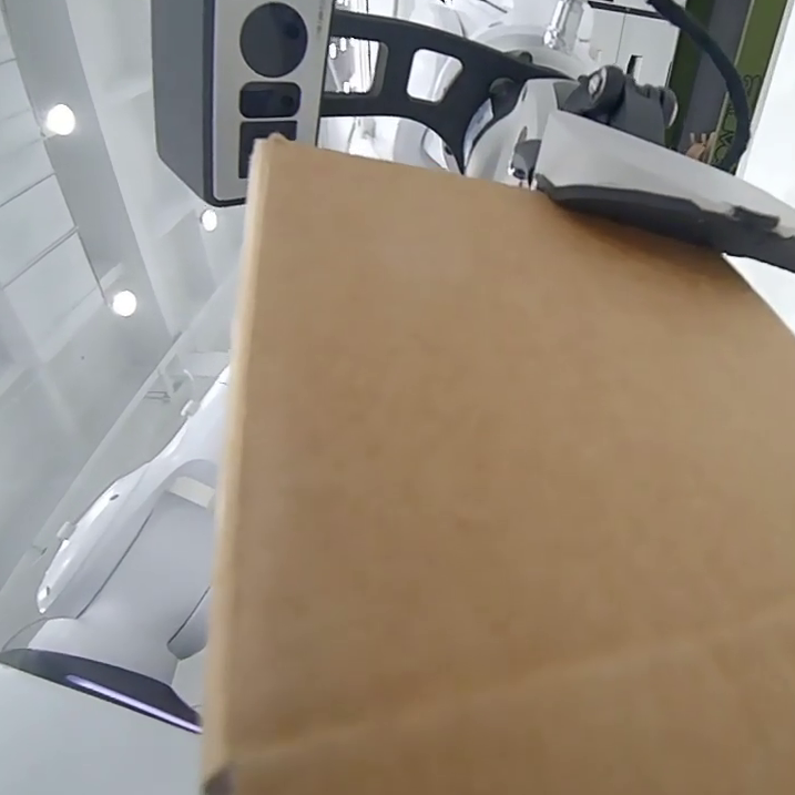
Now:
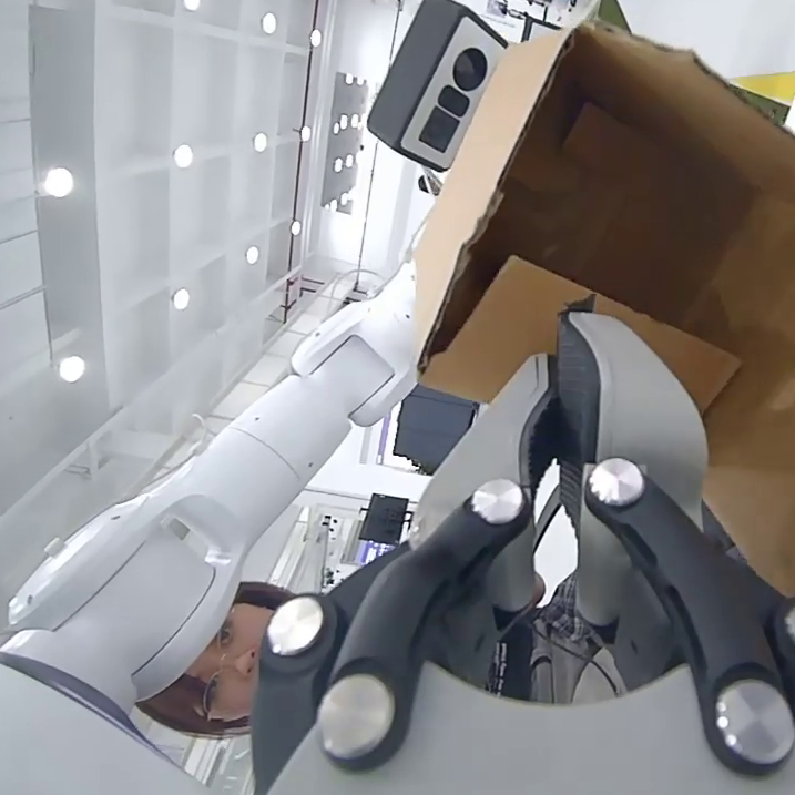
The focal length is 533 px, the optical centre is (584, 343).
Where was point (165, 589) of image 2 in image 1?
[181, 558]
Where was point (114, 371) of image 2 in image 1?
[165, 299]
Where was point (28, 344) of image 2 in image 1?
[77, 286]
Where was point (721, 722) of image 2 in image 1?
moved
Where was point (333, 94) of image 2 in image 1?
out of view
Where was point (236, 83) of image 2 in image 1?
out of view
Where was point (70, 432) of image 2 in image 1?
[140, 363]
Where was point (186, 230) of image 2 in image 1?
hidden
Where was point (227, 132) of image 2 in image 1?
hidden
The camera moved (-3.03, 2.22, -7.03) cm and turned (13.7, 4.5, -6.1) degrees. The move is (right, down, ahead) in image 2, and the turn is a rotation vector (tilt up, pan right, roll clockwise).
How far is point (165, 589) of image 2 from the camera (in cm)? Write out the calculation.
Same point in image 1: (181, 558)
Lens distortion: too large to triangulate
Depth ≈ 37.3 cm
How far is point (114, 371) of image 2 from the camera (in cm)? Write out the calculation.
Same point in image 1: (165, 299)
Lens distortion: too large to triangulate
Depth ≈ 402.2 cm
